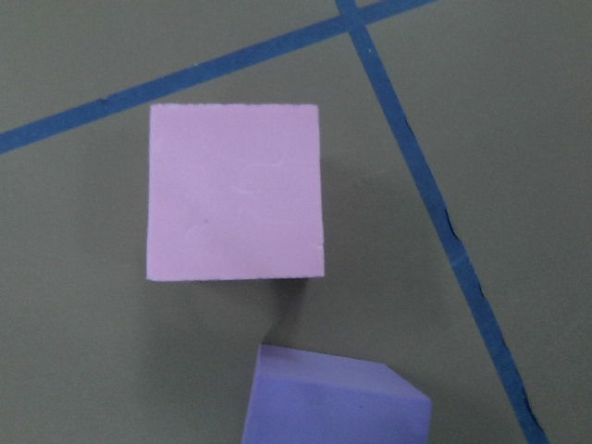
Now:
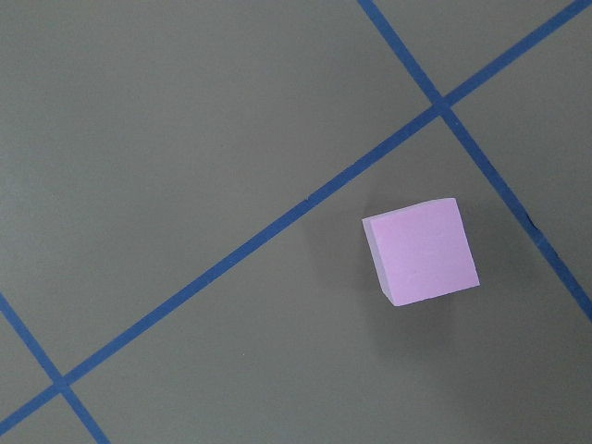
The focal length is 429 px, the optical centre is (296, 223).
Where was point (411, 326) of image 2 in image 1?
[218, 353]
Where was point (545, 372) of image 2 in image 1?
out of view
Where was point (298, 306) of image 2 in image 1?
[34, 272]
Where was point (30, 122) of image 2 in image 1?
out of view
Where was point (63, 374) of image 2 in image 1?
out of view
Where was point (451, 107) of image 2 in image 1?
[367, 26]
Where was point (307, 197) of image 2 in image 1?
[108, 96]
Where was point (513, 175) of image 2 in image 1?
[437, 148]
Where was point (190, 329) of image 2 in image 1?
out of view
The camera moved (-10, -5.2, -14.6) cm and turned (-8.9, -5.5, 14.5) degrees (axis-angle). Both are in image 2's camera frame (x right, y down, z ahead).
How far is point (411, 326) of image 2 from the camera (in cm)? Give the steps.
Same point in image 1: (218, 353)
Lens distortion: small
Corrected for the turn = (218, 353) rotated by (8.9, 5.5, -14.5) degrees = (287, 292)
Parallax in x = 287 - 411 = -124 px
Pixels from centre = 287 - 296 = -9 px
Depth = (focal length · move right - pixels from centre · move ahead) / parallax = (429 · (-10) - (-9) · (-14.6)) / (-124) = (-4290 - 131.4) / (-124) = -4421.4 / (-124) = 35.7 cm
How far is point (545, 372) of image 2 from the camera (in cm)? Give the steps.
Same point in image 1: out of view, so can't triangulate
Estimated depth ≈ 35.4 cm
